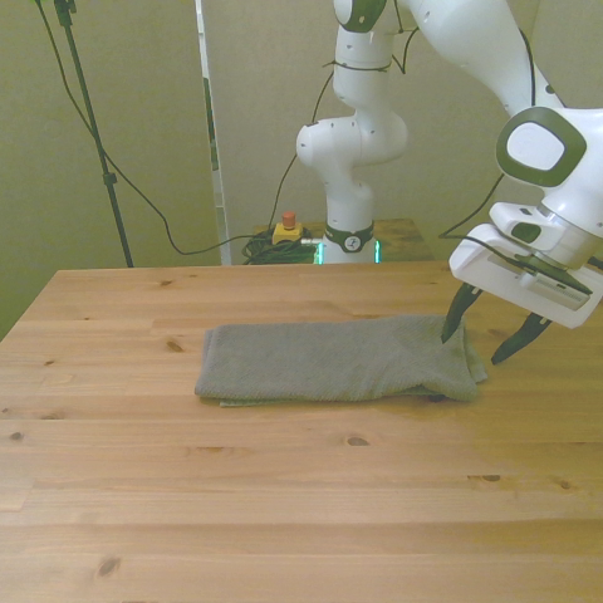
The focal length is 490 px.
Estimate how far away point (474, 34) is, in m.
0.66
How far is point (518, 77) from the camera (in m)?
0.71
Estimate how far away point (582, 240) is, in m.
0.58
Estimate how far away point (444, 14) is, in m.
0.67
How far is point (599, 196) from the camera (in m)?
0.55
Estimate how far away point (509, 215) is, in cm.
59.4
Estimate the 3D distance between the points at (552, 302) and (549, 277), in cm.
3.7
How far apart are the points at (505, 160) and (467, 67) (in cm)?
18.7
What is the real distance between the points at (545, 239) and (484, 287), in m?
0.10
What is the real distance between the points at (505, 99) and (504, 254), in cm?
26.4
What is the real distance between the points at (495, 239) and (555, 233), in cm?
6.5
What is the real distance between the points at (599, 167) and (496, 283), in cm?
17.2
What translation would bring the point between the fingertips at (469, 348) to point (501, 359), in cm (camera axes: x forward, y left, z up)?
-0.9, -4.3, -1.5
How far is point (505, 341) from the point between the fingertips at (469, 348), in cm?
5.2
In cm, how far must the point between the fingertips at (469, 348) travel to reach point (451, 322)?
6.1
